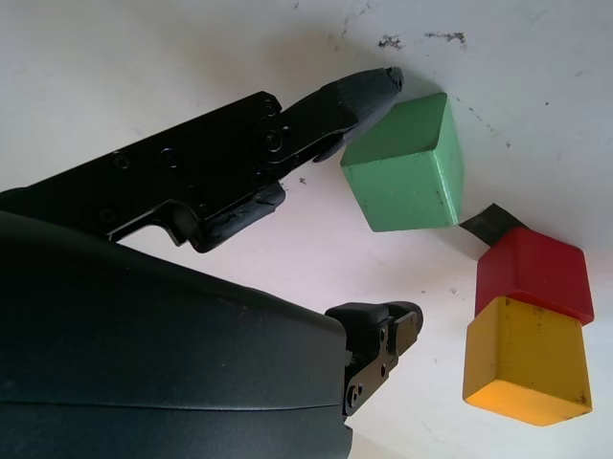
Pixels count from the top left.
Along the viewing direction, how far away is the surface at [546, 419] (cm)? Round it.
around 20 centimeters
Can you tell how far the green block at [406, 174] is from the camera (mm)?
around 171 millimeters
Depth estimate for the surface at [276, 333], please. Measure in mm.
around 76 millimeters
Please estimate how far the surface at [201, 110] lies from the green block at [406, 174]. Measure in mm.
around 147 millimeters
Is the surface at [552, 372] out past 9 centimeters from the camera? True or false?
true
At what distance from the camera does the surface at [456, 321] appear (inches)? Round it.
around 13 inches
